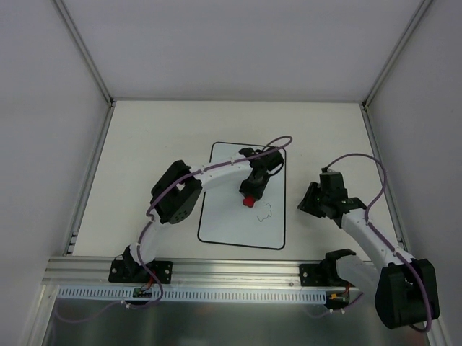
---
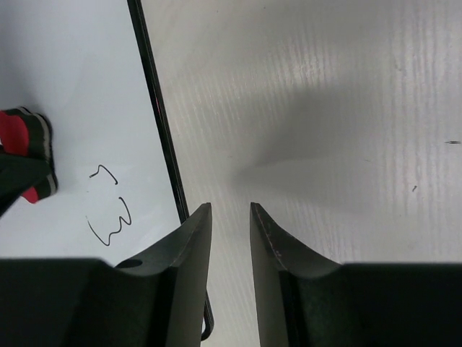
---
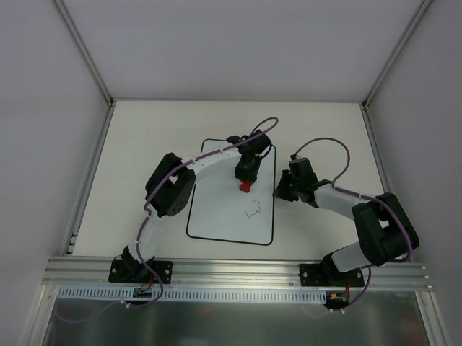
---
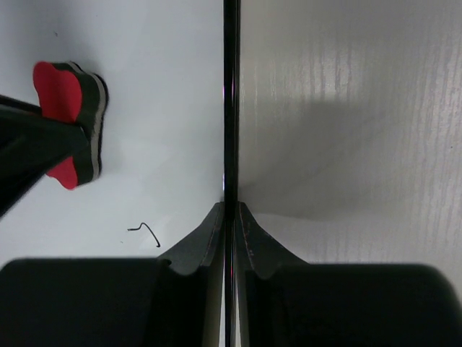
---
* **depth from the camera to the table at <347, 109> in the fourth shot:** 11cm
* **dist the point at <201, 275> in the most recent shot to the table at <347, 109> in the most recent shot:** 9cm
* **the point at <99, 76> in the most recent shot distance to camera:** 16cm
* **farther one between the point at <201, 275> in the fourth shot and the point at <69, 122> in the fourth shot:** the point at <69, 122> in the fourth shot
